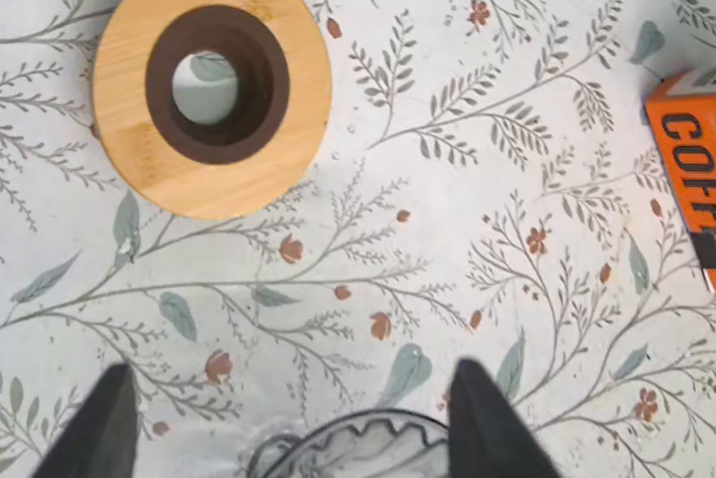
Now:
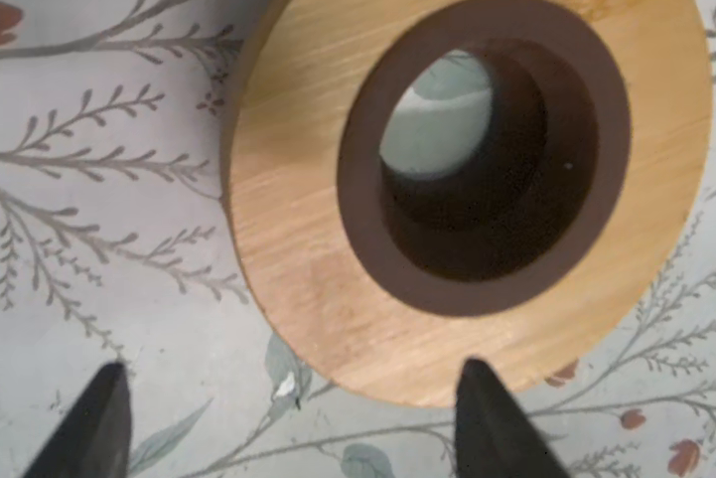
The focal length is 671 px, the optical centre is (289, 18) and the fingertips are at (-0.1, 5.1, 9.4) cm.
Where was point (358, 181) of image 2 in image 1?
[157, 90]
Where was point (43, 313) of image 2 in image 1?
out of view
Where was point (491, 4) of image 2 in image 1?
[215, 10]
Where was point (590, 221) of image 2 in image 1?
[273, 119]
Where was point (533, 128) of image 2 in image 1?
[252, 91]
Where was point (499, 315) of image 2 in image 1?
[231, 166]
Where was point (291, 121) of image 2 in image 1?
[120, 56]
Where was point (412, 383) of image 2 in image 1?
[187, 200]
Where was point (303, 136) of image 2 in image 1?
[126, 62]
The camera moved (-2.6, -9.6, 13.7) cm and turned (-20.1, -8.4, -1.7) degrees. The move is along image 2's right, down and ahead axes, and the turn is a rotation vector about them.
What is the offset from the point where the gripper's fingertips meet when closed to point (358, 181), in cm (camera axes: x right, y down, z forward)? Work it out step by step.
Same point in image 1: (157, 90)
Lens distortion: small
Corrected for the turn = (157, 90) rotated by (20.1, 8.4, 1.7) degrees = (257, -151)
Shift in y = -151 - 181 = -332 px
Pixels from centre = -151 - 18 = -169 px
Depth = (focal length * move down - pixels from centre * move ahead) / shift = (671 * (-9.6) - (-169) * 13.7) / (-332) = (-6441.6 - (-2315.3)) / (-332) = -4126.3 / (-332) = 12.4 cm
Right of the camera ~ 1.3 cm
Down from the camera ~ 2.8 cm
From the fingertips = (right, down, depth) - fingertips = (1.3, 2.8, 12.4) - (-0.1, 5.1, 9.4) = (1.4, -2.3, 3.0) cm
If I closed now, would that point be between the fingertips? no
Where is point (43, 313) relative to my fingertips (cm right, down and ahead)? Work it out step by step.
Same point in image 1: out of view, so can't triangulate
Estimated depth ~ 14.1 cm
Right of the camera ~ -5.2 cm
Down from the camera ~ 5.8 cm
From the fingertips = (right, down, depth) - fingertips = (-5.2, 5.8, 14.1) - (-0.1, 5.1, 9.4) = (-5.1, 0.7, 4.7) cm
If I closed now, would that point be between the fingertips? no
